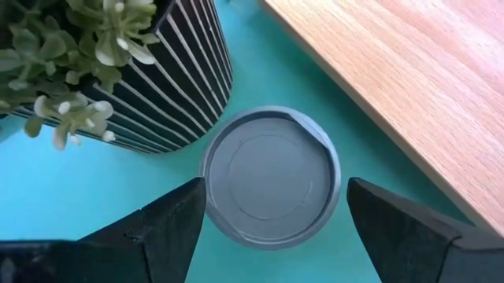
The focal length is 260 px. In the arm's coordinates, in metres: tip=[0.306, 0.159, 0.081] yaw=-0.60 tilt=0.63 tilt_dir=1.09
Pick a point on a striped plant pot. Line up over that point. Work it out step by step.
Striped plant pot: pixel (170, 86)
Going straight down, the gripper lands at: (277, 191)
Offset right in the image ≈ -0.052 m
Offset up in the image ≈ 0.052 m
Image right, in the arm's axes = (cos(yaw), sin(yaw)) = (cos(-0.60), sin(-0.60)) = (0.825, -0.565)
Image up, in the arm's axes = (-sin(yaw), cos(yaw)) = (0.565, 0.825)
Move = offset right · image right + offset up · image up = -0.052 · (0.825, -0.565) + 0.052 · (0.565, 0.825) = (-0.014, 0.072) m
Goal = tip + move = (0.306, 0.159) + (-0.014, 0.072) = (0.292, 0.231) m
Length of the move = √((-0.014)² + 0.072²) = 0.073 m
Lined up to begin with (within 0.02 m)? 0.073 ≥ 0.02, so no
